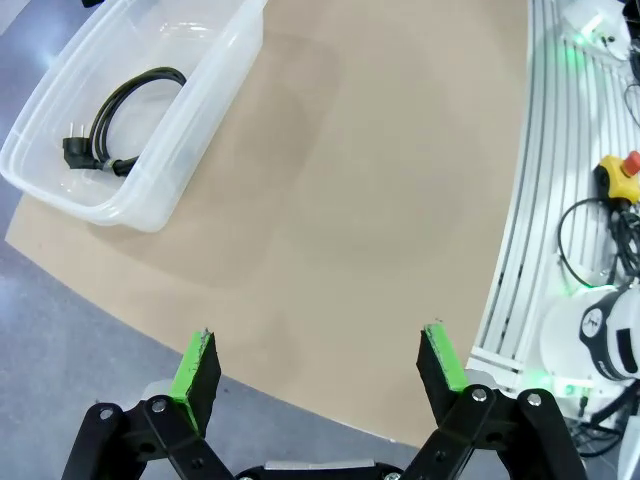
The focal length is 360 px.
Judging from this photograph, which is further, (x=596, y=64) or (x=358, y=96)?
(x=596, y=64)

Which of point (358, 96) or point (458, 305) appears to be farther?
point (358, 96)

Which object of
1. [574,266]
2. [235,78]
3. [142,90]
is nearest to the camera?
[235,78]

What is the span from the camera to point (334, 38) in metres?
0.434

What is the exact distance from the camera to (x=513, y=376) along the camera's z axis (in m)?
0.461

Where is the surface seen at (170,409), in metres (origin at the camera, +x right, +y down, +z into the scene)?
(-0.043, 0.047, 0.091)

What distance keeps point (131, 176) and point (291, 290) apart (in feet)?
0.598

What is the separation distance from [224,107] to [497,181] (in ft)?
1.066

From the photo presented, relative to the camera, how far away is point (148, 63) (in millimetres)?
420

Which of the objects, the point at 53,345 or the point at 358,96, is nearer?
the point at 358,96

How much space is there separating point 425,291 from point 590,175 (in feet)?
1.604

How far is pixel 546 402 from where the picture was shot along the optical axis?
0.088 metres

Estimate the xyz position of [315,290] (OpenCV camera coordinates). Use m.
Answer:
(-0.004, 0.043, 0.351)

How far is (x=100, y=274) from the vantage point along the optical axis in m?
0.357

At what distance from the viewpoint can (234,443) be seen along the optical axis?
1.073m

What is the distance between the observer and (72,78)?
331mm

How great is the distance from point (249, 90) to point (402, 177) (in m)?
0.213

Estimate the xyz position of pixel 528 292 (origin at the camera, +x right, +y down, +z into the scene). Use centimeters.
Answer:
(32.4, 7.1, 49.5)

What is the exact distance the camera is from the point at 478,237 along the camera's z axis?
1.194 feet

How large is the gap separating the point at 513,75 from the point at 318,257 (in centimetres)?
38.0

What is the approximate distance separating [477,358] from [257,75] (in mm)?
489

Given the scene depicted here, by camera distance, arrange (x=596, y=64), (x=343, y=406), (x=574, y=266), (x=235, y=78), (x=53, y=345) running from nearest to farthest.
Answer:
(x=343, y=406), (x=235, y=78), (x=574, y=266), (x=596, y=64), (x=53, y=345)

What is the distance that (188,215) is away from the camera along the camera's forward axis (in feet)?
1.220
